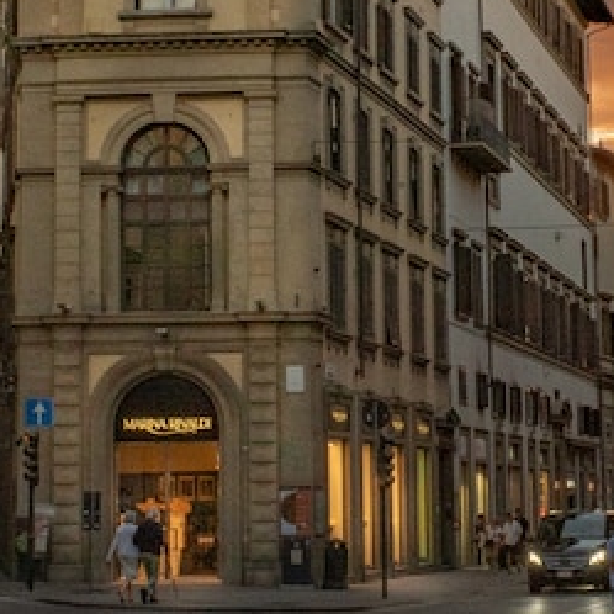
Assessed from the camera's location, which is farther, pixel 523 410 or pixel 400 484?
pixel 523 410

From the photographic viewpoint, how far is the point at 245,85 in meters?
41.9

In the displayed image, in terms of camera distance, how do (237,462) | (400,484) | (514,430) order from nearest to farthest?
(237,462) < (400,484) < (514,430)

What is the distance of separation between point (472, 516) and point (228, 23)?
20.7m

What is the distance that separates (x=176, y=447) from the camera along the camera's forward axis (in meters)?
41.5

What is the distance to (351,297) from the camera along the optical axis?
45321mm

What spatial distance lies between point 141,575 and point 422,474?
12.7 metres

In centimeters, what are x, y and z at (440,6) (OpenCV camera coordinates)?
(395, -893, 5613)

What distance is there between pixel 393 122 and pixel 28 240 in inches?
480

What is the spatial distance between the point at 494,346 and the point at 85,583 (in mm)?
23611

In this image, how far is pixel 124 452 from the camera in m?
41.5

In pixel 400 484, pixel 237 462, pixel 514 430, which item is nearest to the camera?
pixel 237 462

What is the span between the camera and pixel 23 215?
4170cm

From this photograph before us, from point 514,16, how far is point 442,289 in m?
16.4

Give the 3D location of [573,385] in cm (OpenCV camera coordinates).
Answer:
(1042, 308, 7442)

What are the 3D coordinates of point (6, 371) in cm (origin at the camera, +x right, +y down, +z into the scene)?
(-822, 174, 5225)

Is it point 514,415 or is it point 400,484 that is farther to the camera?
point 514,415

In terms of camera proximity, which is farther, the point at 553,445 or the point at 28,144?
the point at 553,445

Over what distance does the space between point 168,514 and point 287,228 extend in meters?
6.72

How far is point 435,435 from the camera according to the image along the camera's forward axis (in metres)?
53.4

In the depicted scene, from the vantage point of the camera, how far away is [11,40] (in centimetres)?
4356

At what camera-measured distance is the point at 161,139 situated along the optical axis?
138 ft

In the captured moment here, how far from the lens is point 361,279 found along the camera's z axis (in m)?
46.6
